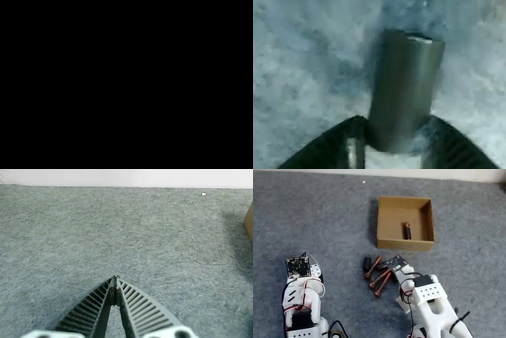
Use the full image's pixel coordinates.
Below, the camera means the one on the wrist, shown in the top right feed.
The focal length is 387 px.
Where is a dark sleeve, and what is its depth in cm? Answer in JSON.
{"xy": [407, 89], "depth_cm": 10.8}
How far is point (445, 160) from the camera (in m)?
0.104
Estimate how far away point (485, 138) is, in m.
0.136
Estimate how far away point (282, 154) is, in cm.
14.2
